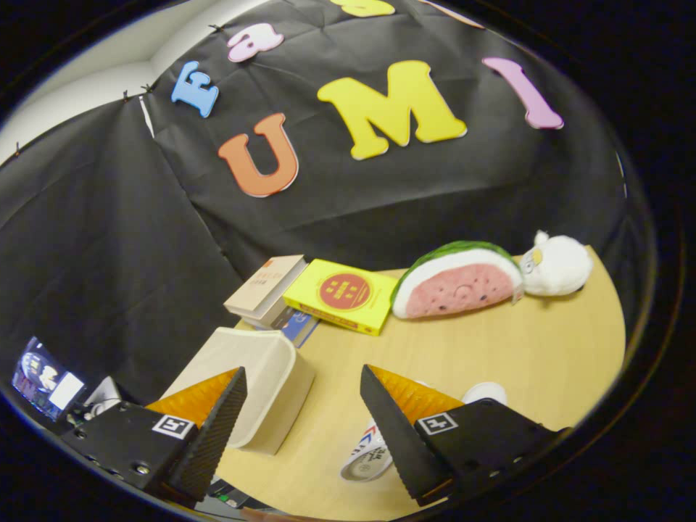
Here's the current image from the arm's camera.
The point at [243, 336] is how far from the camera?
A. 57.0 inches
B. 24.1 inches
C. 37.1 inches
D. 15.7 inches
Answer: D
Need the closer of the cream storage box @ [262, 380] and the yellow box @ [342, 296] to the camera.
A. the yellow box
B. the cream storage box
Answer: B
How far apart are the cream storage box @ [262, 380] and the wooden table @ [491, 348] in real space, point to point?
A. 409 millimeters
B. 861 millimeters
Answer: A
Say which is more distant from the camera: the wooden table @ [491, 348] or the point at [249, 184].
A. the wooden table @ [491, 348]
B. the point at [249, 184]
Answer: B
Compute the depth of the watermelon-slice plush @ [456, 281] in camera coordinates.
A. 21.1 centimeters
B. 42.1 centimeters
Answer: B
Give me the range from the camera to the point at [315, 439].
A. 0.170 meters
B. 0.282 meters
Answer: B
